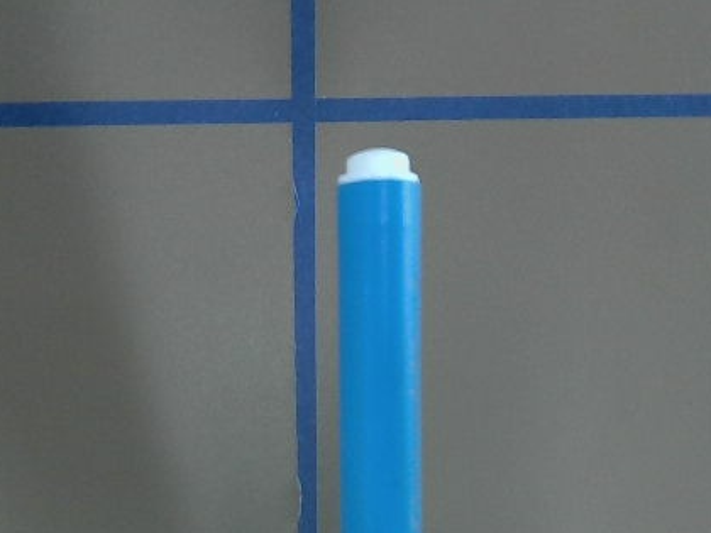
Operator: The spot at pixel (403, 258) vs the spot at pixel (686, 109): is the first one nearer the camera? Return JSON.
Robot: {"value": true}
Operator: how far between the spot at pixel (686, 109) and the spot at pixel (427, 46)
(Unit: cm) Return JSON.
Robot: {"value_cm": 12.0}
Operator: what depth is the spot at pixel (14, 75) at
(Unit: cm) Return JSON.
Robot: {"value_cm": 31.8}
Operator: the spot at pixel (427, 46) vs the spot at pixel (371, 312), which is further away
Return JSON.
Robot: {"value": "spot at pixel (427, 46)"}
